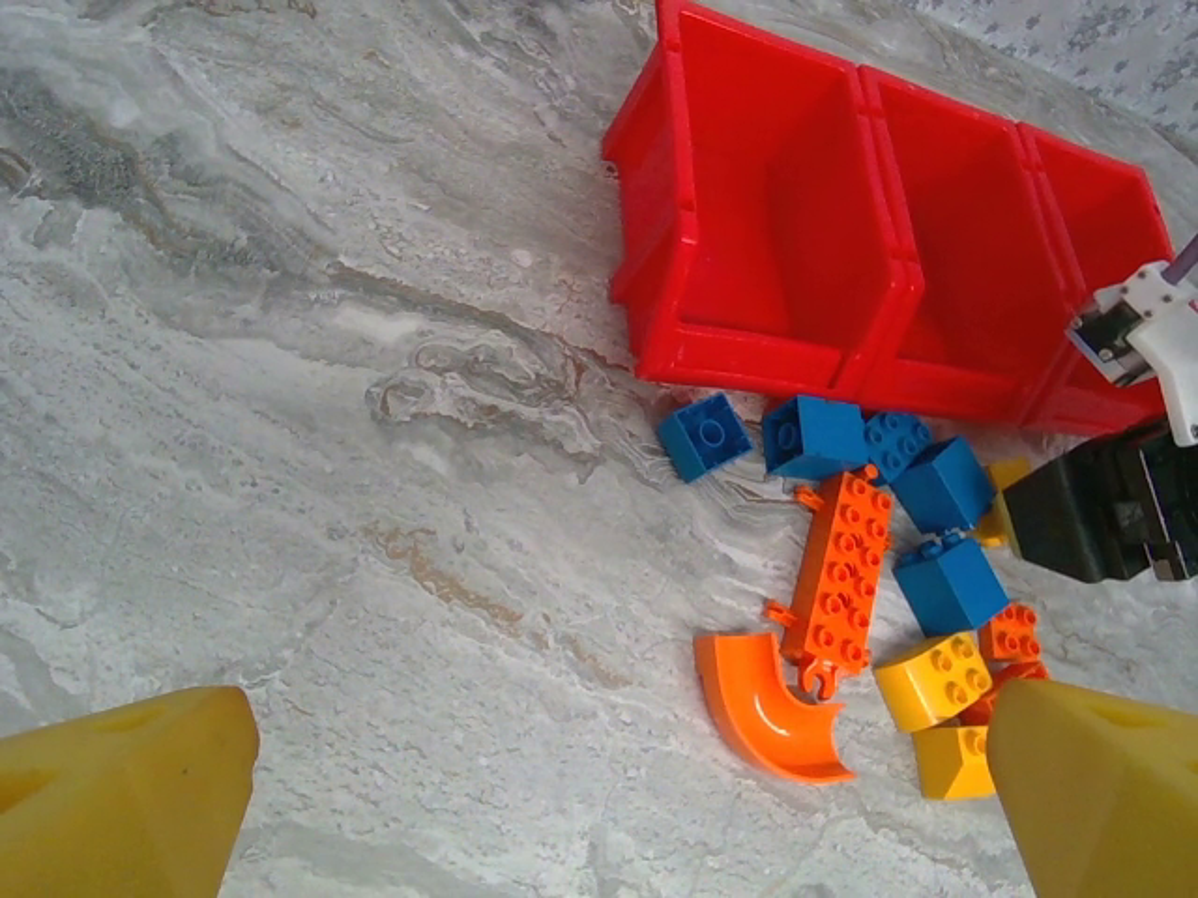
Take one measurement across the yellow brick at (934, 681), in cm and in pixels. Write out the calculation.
Physical span ≈ 3.5 cm
Edges: (919, 646), (951, 718)
Apparent span = √((951 - 919)² + (718 - 646)²) = 79 px
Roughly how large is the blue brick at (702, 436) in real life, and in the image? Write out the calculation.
Physical span ≈ 3.7 cm
Edges: (669, 454), (737, 418)
Apparent span = √((737 - 669)² + (454 - 418)²) = 77 px
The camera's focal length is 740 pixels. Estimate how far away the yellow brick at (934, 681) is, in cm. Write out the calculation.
Distance = focal length · physical span / apparent span = 740 · 3.5 / 79 = 32.8 cm
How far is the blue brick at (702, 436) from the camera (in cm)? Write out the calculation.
Distance = focal length · physical span / apparent span = 740 · 3.7 / 77 = 35.6 cm
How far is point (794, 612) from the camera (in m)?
0.34
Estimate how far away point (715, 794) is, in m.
0.31
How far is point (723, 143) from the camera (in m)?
0.42
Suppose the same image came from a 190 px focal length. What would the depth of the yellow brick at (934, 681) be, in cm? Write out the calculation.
Distance = focal length · physical span / apparent span = 190 · 3.5 / 79 = 8.4 cm
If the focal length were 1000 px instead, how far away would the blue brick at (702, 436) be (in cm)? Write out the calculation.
Distance = focal length · physical span / apparent span = 1000 · 3.7 / 77 = 48.1 cm
